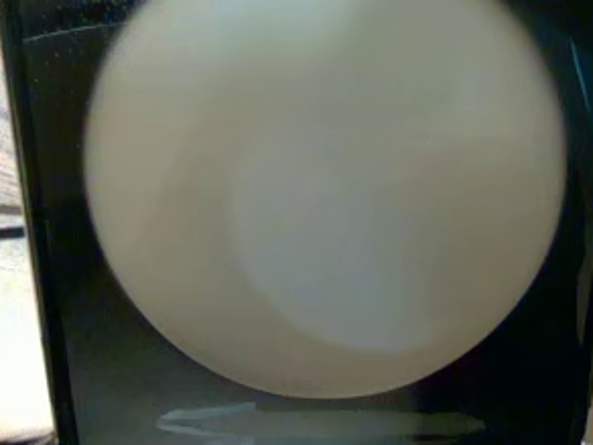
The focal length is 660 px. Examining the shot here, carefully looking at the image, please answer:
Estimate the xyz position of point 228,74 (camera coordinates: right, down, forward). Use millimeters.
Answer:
(-7, -16, 74)

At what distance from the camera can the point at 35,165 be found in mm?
78

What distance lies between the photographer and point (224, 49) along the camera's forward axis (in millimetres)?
73

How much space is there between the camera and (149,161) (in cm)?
7.6

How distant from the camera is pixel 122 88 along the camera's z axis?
0.245 ft

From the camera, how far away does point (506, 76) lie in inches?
2.90

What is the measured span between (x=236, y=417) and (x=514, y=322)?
3.8 centimetres

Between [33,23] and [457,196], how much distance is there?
51 millimetres

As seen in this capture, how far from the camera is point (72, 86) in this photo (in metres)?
0.075

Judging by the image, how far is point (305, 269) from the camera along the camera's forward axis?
3.15 inches

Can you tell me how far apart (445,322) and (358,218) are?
0.018 metres

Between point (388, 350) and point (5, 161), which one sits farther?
point (5, 161)

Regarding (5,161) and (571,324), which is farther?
(5,161)

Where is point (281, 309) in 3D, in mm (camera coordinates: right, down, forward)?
(-2, 11, 81)

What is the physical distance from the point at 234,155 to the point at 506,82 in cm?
3.2

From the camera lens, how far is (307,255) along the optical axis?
0.260 feet

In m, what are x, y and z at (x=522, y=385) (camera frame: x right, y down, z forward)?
(0.030, 0.021, 0.084)

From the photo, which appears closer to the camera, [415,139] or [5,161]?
[415,139]

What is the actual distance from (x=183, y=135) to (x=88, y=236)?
0.017m

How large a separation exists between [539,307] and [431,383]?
0.66 inches

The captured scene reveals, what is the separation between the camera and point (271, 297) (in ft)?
0.265
